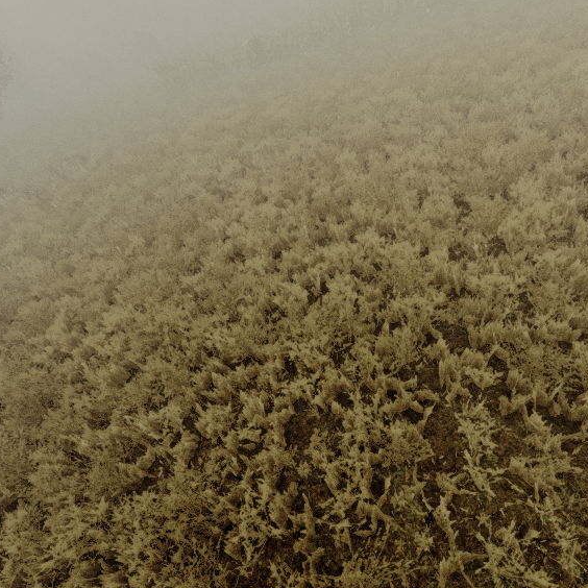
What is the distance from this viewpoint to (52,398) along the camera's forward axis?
212 inches

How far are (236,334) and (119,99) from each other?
100 ft

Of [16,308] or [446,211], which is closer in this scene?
[446,211]

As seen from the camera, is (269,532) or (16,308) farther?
(16,308)

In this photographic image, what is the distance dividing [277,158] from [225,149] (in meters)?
2.99

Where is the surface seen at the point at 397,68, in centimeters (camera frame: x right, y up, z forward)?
(373, 806, 1183)

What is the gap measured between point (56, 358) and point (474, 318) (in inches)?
272

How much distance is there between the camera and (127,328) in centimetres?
569

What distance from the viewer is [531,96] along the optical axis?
7.67 metres

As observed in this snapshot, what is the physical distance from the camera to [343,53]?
15976 mm

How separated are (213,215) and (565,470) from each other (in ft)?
24.9

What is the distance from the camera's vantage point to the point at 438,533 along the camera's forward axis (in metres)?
2.87

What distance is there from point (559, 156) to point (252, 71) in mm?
20474

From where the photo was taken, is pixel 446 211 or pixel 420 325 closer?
pixel 420 325

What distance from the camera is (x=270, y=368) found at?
448 cm

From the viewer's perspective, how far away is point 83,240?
878 cm

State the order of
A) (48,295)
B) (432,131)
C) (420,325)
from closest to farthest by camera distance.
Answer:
(420,325) → (432,131) → (48,295)

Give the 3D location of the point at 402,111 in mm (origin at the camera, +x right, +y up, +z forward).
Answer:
(2895, 4827, 8730)

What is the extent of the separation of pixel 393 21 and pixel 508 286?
21.9 metres

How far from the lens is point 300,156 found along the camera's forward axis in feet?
30.8

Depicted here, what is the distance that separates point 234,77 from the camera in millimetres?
19295

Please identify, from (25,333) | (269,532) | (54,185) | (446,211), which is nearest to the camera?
(269,532)
